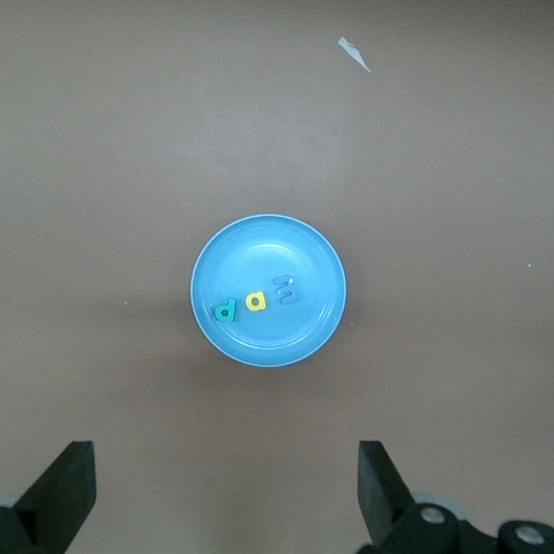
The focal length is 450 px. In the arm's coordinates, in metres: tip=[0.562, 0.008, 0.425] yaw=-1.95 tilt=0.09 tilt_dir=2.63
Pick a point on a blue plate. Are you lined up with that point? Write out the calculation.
Blue plate: pixel (269, 287)
Where the gripper would land: (252, 270)
Error right in the image ≈ 0.022 m
Error up in the image ≈ -0.022 m
Image right, in the arm's axes = (cos(yaw), sin(yaw)) = (cos(-1.95), sin(-1.95)) = (-0.370, -0.929)
Image up, in the arm's axes = (-sin(yaw), cos(yaw)) = (0.929, -0.370)
Move = error right * image right + error up * image up = 0.022 * (-0.370, -0.929) + (-0.022) * (0.929, -0.370) = (-0.029, -0.012) m
Target = tip + move = (0.562, 0.008) + (-0.029, -0.012) = (0.533, -0.004) m
Distance to move = sqrt((-0.029)^2 + (-0.012)^2) = 0.031 m
Lined up (within 0.02 m)? 0.031 >= 0.02, so no
